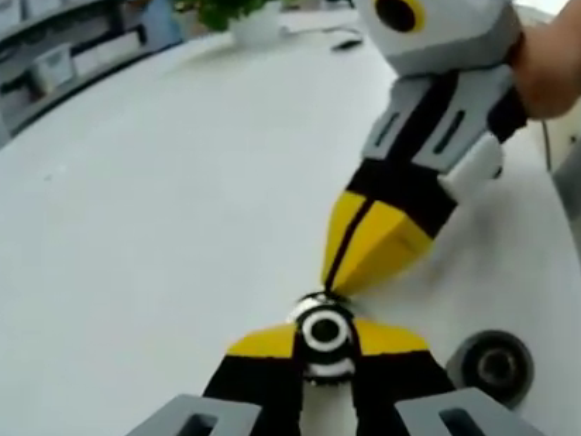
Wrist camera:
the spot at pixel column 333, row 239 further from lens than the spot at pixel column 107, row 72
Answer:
nope
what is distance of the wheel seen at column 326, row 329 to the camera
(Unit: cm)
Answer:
13 cm
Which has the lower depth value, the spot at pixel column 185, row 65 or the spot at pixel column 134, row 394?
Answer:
the spot at pixel column 134, row 394
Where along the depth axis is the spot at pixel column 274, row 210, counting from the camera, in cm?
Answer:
22 cm
